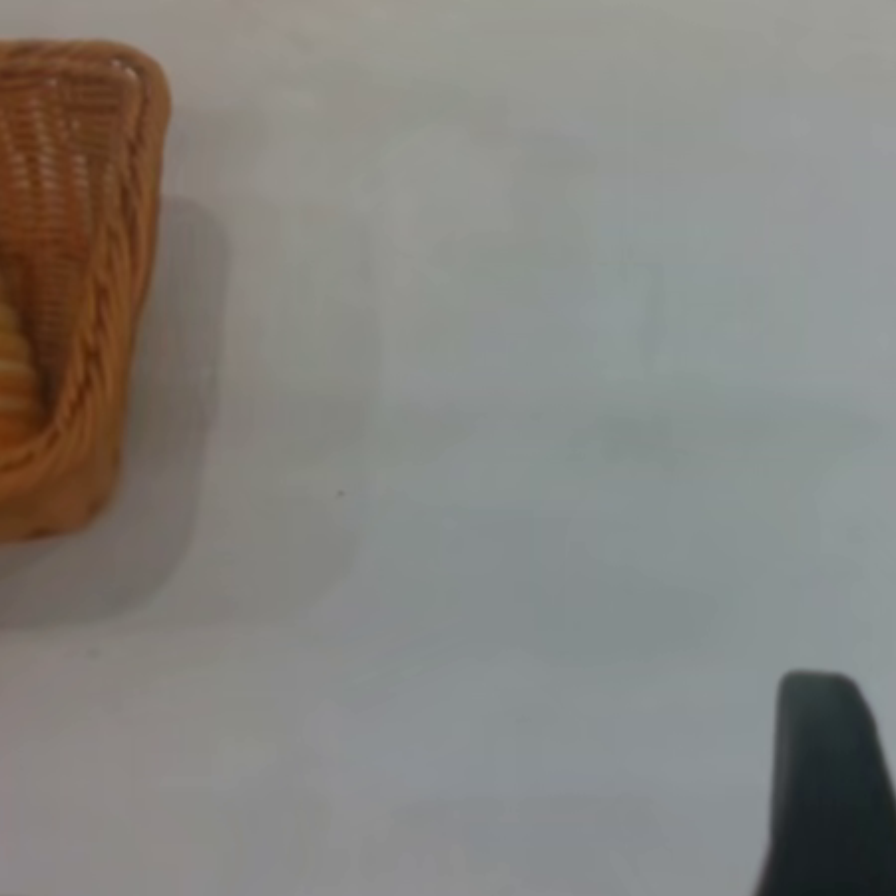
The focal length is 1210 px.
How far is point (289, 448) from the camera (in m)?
0.48
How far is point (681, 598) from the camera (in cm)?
45.4
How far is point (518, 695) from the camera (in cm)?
43.1
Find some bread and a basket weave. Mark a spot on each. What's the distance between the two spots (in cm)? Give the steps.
Bread: at (2, 393), depth ≈ 42.9 cm
Basket weave: at (64, 120), depth ≈ 47.6 cm
Gap across the image ≈ 10.9 cm
Depth gap = 47.6 - 42.9 = 4.7 cm
Straight-line distance = √(gap across the image² + depth gap²) = √(10.9² + 4.7²) = 11.9 cm
